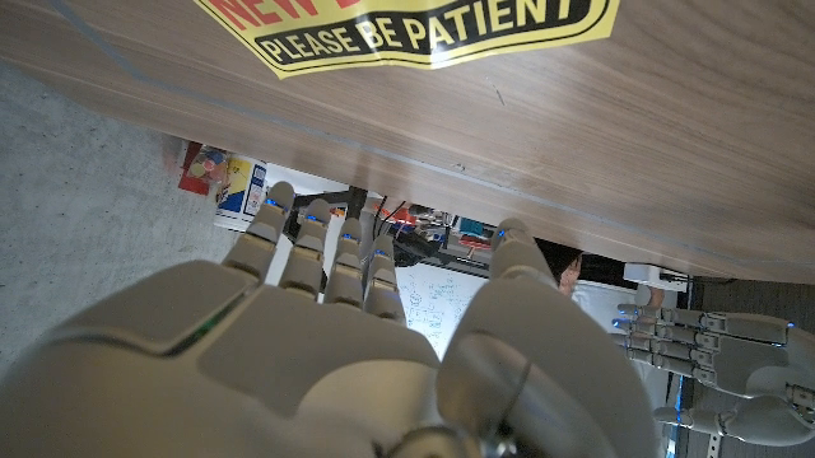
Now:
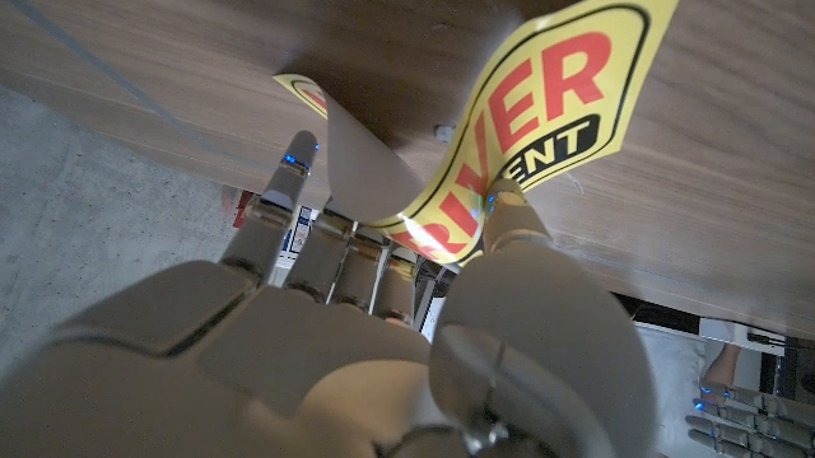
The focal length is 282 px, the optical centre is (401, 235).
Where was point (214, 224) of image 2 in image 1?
[156, 184]
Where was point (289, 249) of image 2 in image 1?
[243, 211]
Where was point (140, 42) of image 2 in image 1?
out of view
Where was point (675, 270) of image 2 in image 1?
[595, 202]
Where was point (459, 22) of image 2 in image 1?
out of view
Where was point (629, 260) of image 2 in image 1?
[558, 194]
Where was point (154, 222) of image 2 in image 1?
[80, 173]
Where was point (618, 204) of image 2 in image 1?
[536, 117]
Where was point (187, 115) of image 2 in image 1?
[102, 18]
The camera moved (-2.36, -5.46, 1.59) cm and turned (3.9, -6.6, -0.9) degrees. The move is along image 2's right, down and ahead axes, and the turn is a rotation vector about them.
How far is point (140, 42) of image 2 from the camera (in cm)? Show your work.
In image 1: out of view, so can't triangulate
Depth ≈ 17.5 cm
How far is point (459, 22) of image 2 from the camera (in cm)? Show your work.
In image 1: out of view, so can't triangulate
Depth ≈ 10.7 cm
